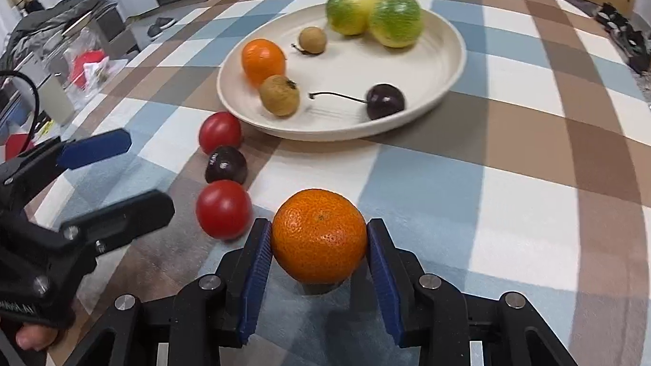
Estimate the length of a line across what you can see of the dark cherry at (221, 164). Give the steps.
True span ~ 2.8 cm
Edge pixels: (207, 164), (247, 165)
Apparent span = sqrt((247 - 207)**2 + (165 - 164)**2) = 40 px
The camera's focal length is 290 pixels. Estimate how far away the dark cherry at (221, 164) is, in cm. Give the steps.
Depth = focal length * true span / apparent span = 290 * 2.8 / 40 = 20.3 cm
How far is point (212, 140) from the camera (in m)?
0.211
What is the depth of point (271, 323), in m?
0.141
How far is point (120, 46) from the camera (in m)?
1.621
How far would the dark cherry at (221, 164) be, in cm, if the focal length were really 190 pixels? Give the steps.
Depth = focal length * true span / apparent span = 190 * 2.8 / 40 = 13.3 cm
